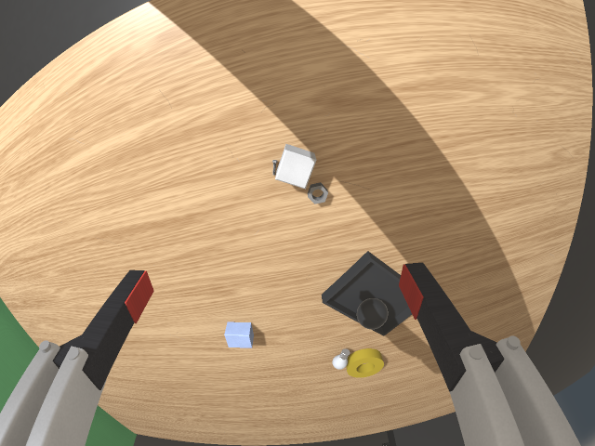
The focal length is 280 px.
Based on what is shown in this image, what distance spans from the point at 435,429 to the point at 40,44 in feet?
9.622

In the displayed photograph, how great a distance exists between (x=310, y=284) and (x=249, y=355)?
0.187 m

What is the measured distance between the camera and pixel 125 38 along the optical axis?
0.218 m

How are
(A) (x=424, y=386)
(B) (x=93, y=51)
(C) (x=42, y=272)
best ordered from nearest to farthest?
(B) (x=93, y=51) → (C) (x=42, y=272) → (A) (x=424, y=386)

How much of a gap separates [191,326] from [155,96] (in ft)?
1.096

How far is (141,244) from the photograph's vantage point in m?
0.335

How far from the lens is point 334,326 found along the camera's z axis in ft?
1.327

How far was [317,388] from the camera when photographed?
49.3cm

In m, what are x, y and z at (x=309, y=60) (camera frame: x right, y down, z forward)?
(0.011, -0.156, 0.242)

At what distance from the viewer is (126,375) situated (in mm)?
498

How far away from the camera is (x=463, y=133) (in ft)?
0.895

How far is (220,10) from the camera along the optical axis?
0.704 feet

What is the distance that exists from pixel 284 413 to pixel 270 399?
8.4 cm

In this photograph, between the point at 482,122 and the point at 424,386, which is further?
the point at 424,386

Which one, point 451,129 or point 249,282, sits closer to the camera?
point 451,129

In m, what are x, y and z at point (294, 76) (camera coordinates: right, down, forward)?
(-0.003, -0.141, 0.249)

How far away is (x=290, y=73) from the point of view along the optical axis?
24.8cm
